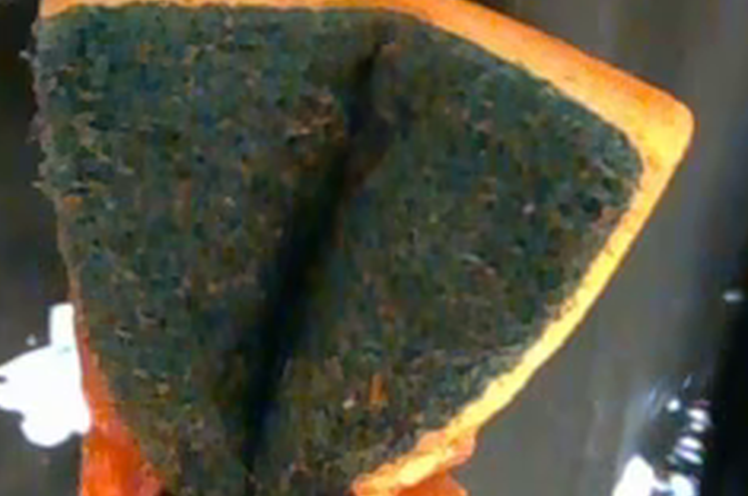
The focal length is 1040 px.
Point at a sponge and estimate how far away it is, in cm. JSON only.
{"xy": [358, 173], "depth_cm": 9.4}
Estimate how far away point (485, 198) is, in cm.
9.1
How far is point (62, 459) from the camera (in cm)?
13.2
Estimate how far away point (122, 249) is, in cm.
9.3
